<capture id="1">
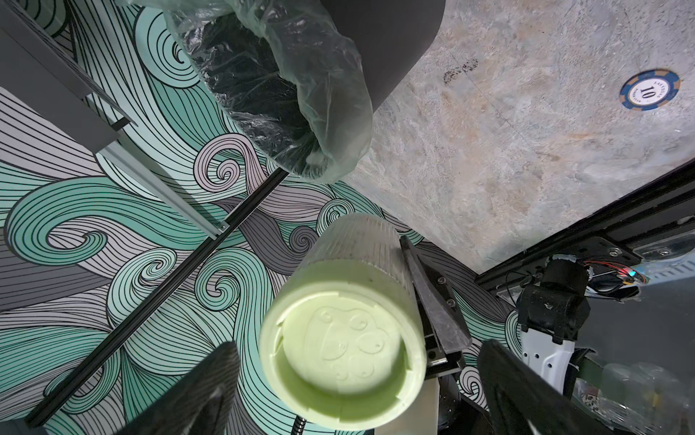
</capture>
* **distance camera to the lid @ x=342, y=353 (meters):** 0.121
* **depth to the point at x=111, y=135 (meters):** 0.318
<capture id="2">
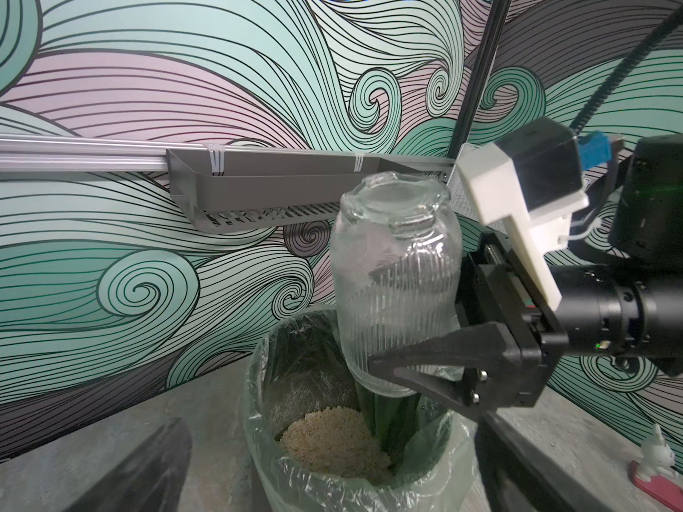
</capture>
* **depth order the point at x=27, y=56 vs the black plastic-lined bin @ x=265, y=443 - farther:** point at x=27, y=56
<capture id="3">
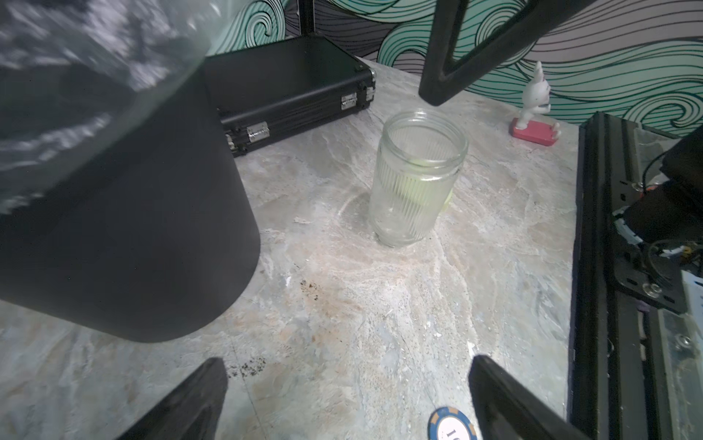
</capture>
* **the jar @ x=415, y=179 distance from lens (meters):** 0.226
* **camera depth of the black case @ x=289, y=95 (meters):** 0.392
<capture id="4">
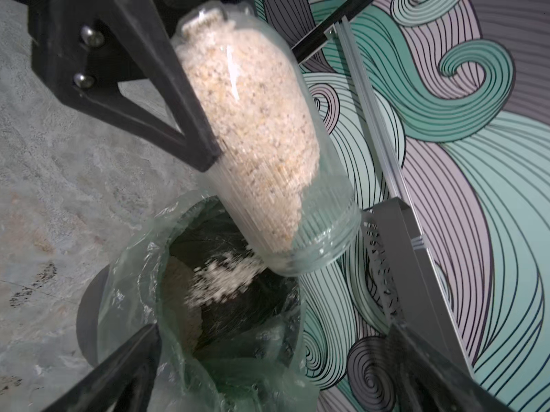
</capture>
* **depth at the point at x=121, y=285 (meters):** 0.166
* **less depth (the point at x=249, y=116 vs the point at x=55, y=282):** point at x=249, y=116
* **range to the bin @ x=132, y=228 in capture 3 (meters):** 0.140
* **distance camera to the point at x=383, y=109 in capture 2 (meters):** 0.599
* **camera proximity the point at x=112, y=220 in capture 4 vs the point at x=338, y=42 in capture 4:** point at x=112, y=220 in capture 4
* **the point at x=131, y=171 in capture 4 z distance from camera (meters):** 0.436
